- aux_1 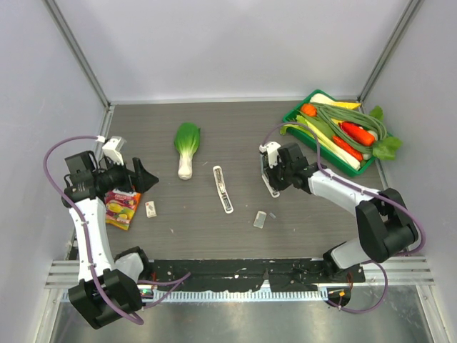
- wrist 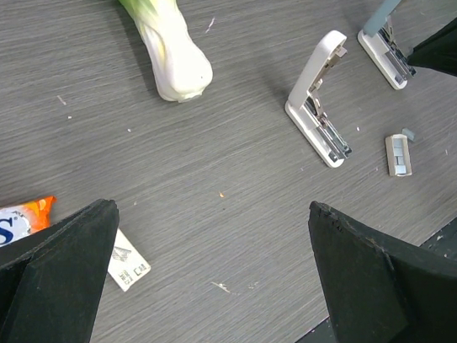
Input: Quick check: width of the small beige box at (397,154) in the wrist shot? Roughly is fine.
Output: 3 cm
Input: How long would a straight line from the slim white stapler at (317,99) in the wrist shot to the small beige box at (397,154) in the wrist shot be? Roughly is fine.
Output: 17 cm
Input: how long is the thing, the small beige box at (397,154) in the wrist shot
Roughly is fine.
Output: 6 cm
